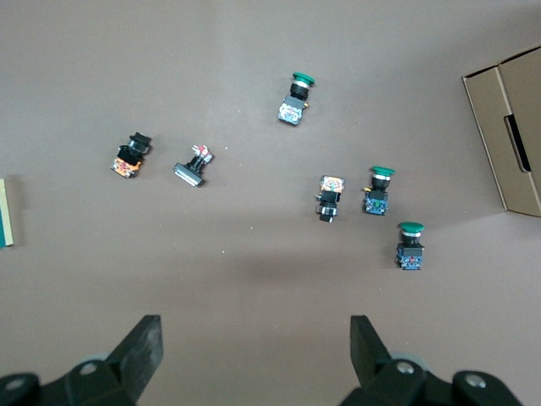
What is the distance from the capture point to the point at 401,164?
21.94 inches

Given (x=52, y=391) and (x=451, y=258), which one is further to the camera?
(x=451, y=258)

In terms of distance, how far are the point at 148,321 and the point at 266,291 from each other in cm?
46.8

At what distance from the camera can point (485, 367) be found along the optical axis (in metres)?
0.602

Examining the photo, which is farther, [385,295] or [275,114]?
[385,295]

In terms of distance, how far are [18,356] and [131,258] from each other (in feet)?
1.010

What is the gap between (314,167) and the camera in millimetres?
563

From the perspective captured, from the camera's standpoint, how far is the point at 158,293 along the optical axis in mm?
603

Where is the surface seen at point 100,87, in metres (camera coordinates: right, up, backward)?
(-0.296, 0.200, -0.556)

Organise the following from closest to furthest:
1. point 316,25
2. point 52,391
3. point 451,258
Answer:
point 52,391, point 316,25, point 451,258

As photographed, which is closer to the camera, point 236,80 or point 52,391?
point 52,391

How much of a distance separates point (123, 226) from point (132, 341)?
508 millimetres

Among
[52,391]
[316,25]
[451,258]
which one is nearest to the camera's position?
[52,391]

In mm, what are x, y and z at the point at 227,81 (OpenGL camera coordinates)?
(-75, 206, -548)

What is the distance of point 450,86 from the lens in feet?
1.766

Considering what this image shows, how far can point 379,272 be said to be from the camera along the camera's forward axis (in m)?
0.584

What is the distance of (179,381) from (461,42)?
785 millimetres

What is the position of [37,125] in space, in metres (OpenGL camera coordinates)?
(-0.412, 0.138, -0.567)

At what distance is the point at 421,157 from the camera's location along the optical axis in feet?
1.820

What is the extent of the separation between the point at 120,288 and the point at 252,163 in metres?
0.338

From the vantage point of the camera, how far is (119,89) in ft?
1.820

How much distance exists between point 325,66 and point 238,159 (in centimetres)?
21.2

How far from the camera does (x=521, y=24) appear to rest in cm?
52.3
